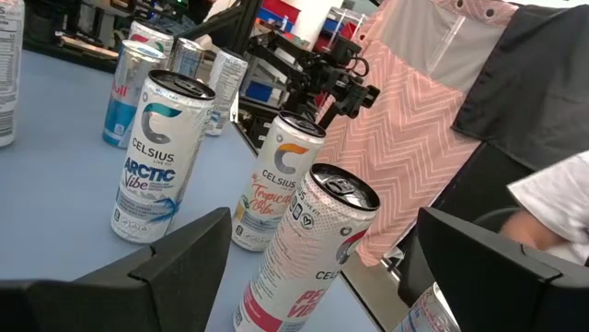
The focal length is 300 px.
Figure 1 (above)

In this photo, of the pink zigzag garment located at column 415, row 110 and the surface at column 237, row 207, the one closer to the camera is the surface at column 237, row 207.
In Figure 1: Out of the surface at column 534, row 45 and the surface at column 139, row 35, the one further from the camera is the surface at column 534, row 45.
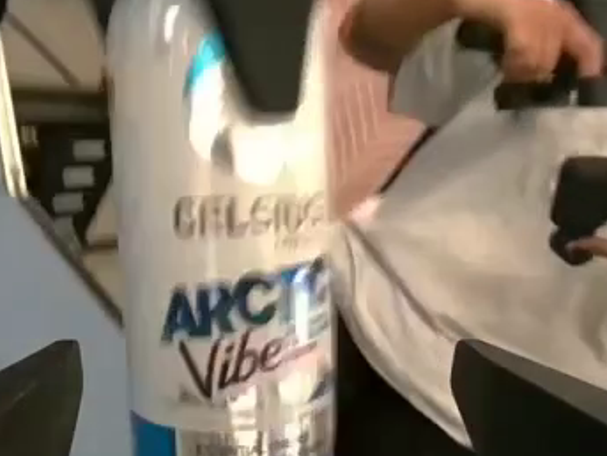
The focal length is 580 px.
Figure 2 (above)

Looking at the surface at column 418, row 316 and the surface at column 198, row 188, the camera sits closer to the surface at column 198, row 188.
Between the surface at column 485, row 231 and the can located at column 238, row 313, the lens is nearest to the can located at column 238, row 313.
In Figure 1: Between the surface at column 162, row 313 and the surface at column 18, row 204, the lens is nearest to the surface at column 162, row 313.
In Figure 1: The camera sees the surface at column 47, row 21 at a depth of 56.7 cm.
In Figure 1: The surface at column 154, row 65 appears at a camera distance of 38.3 cm.
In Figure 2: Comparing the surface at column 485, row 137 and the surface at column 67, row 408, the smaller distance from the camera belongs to the surface at column 67, row 408.
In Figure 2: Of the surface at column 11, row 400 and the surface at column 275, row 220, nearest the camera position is the surface at column 11, row 400.
